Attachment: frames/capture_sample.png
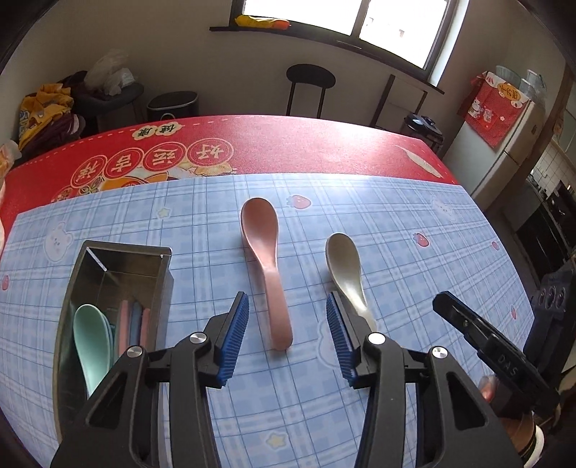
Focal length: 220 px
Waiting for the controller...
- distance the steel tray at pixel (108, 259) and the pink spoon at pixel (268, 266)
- 15.0 cm.
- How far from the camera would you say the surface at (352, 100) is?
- 108.8 cm.
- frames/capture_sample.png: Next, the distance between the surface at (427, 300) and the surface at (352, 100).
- 127.1 cm.
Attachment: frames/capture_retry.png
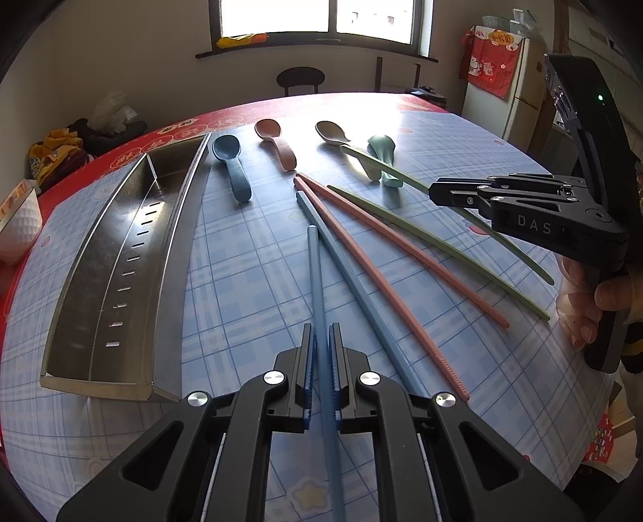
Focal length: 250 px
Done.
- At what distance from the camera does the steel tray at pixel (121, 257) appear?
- 16.9 cm.
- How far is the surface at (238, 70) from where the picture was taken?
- 89.2 cm.
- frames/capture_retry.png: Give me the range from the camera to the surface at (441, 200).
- 16.3 cm.
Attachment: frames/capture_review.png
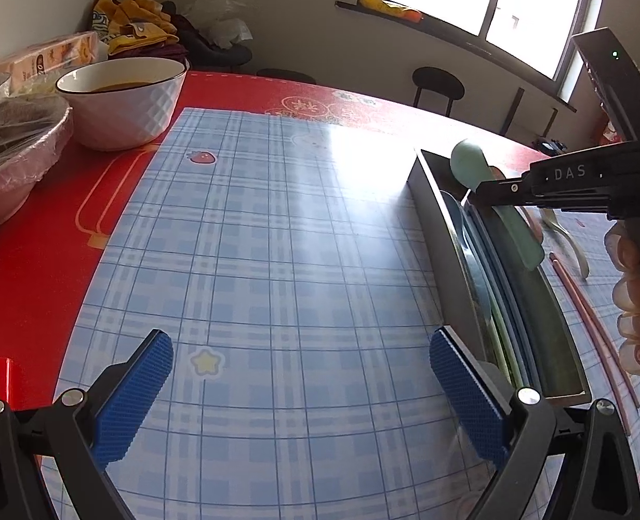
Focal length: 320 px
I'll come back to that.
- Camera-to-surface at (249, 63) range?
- 106.1 cm.
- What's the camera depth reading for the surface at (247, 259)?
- 21.0 cm.
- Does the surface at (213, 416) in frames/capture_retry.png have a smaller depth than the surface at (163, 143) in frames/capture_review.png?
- Yes.
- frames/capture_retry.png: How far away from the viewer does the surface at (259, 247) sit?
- 17.5 cm.
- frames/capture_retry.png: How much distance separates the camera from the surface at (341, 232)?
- 17.8 cm.
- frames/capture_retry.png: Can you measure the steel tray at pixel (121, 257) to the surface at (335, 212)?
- 19.7 cm.
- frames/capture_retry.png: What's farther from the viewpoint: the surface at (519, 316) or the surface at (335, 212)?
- The surface at (335, 212).
